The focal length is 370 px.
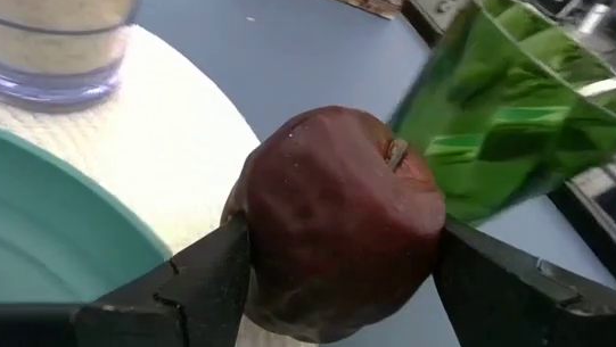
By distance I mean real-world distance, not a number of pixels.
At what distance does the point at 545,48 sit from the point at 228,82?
17.0 centimetres

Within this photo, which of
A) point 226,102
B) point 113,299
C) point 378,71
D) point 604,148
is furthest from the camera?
point 378,71

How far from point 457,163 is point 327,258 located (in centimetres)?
8.8

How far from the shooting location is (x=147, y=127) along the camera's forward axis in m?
0.170

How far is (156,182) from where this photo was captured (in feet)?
0.510

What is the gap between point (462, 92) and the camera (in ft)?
0.456

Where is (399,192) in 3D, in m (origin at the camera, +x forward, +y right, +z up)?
(0.094, 0.023, -0.005)

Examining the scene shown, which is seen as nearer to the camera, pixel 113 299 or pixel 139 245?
pixel 113 299

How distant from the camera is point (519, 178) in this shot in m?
0.148

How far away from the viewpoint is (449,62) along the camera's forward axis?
14.3 centimetres

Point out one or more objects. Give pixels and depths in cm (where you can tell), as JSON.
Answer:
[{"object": "glass", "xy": [44, 26]}, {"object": "stem dimple", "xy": [399, 153], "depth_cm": 10.3}, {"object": "dark-red fruit", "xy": [342, 237], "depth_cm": 9.2}]

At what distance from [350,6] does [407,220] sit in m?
0.347

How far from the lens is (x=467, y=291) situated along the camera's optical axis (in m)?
0.083

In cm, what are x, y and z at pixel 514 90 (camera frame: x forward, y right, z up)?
(12.7, 7.1, 2.9)

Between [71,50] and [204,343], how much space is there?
4.73 inches

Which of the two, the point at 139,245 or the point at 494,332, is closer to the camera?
the point at 494,332

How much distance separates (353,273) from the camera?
9.4cm

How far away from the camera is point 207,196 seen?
0.534 ft
